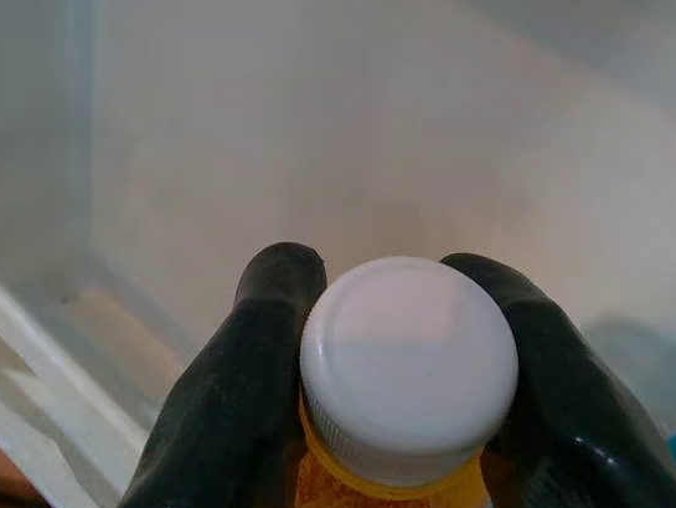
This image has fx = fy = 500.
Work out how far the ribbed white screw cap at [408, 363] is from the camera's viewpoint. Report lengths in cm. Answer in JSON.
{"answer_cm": 6.3}
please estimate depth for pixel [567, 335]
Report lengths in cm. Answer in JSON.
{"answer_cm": 6.7}
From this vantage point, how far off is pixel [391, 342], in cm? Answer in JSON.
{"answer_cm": 6.5}
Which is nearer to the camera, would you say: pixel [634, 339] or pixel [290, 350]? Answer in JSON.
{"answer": "pixel [290, 350]"}
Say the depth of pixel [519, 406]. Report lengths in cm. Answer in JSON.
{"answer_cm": 6.4}
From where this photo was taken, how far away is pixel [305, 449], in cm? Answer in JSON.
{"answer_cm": 7.1}
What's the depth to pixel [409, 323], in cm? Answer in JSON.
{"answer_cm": 6.6}
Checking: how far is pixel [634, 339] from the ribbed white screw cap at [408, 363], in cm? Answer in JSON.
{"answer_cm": 9.8}
